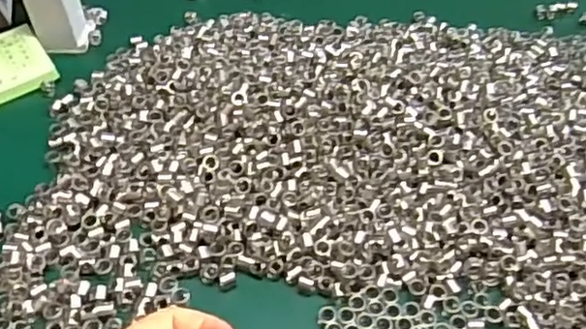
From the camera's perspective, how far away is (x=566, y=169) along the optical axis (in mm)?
406

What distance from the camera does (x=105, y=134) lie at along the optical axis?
1.471ft

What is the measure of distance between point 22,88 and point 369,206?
279 millimetres

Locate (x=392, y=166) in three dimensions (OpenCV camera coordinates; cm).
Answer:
(6.5, 0.1, 40.9)

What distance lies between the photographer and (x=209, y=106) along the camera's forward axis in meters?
0.457

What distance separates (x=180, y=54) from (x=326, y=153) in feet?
0.479

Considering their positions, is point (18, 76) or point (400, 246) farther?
point (18, 76)

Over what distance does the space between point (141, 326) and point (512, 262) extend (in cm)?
21.1

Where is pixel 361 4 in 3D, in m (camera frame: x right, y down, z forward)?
(0.064, -0.148, 0.575)

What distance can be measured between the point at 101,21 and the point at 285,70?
0.600 feet

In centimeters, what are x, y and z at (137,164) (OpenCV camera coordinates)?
(-10.0, -0.1, 42.9)

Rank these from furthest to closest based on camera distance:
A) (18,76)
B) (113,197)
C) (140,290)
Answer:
(18,76)
(113,197)
(140,290)

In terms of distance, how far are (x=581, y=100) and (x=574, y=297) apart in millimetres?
178

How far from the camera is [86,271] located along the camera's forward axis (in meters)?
0.386

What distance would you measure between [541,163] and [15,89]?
0.383m

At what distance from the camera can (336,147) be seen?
16.58 inches

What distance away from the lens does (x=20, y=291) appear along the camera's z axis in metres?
0.376

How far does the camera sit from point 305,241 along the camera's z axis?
0.381 meters

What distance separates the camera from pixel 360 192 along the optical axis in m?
0.401

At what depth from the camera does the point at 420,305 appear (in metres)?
0.361

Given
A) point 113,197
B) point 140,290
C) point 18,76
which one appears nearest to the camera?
point 140,290

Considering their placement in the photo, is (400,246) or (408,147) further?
(408,147)
